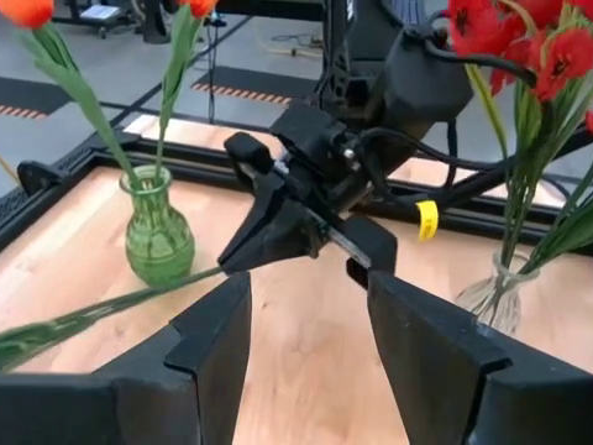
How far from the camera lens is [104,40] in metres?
3.778

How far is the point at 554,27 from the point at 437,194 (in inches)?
12.66

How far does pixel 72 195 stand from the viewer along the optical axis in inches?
22.03

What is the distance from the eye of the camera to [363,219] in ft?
0.968

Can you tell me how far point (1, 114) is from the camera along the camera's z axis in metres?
2.570

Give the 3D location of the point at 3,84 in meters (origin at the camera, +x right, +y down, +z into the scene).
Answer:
(-2.239, -1.053, 2.906)

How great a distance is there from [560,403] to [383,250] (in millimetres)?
240

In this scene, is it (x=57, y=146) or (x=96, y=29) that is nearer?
(x=57, y=146)

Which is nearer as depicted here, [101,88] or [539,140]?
[539,140]

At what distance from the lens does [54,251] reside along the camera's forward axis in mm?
475

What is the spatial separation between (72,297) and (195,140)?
361 millimetres

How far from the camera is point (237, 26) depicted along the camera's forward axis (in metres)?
4.069

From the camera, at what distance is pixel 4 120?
2514 millimetres

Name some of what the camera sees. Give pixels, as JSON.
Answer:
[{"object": "clear vase", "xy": [498, 291]}, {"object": "stem", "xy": [109, 308]}]

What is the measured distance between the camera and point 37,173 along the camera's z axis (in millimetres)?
550

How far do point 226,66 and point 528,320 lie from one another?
3.305m

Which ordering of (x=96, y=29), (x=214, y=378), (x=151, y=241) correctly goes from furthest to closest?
(x=96, y=29) → (x=151, y=241) → (x=214, y=378)

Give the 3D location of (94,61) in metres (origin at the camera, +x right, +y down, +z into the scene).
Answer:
(-1.741, -1.390, 3.341)
